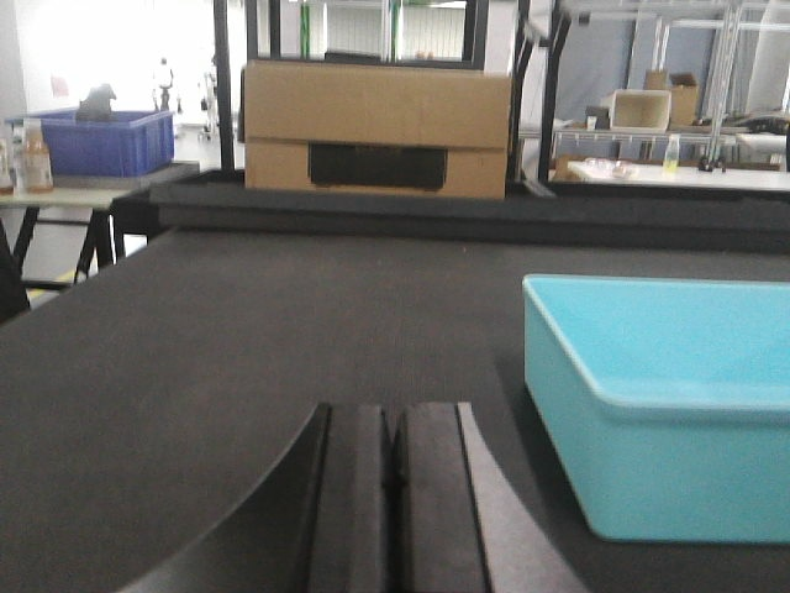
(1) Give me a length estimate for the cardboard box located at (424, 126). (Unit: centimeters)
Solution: about 46.7 centimetres
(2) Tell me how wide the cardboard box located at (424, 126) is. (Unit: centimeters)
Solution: about 21.7 centimetres
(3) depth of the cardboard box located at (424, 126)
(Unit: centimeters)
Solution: about 108.0 centimetres
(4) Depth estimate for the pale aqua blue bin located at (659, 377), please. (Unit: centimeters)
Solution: about 56.7 centimetres
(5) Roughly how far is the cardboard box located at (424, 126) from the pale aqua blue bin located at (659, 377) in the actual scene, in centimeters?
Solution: about 64.9 centimetres
